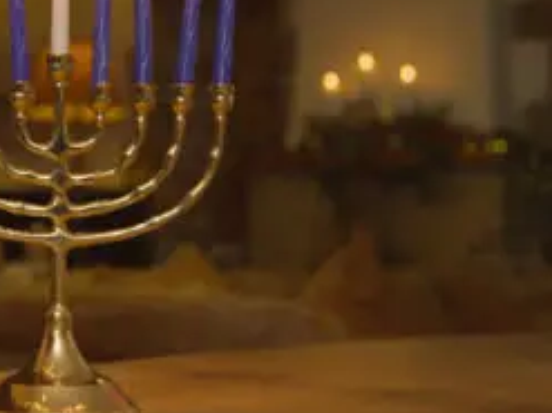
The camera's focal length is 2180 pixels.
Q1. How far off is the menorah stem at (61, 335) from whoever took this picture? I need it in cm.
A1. 118.7 cm

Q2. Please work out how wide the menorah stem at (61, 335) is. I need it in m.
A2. 0.016 m

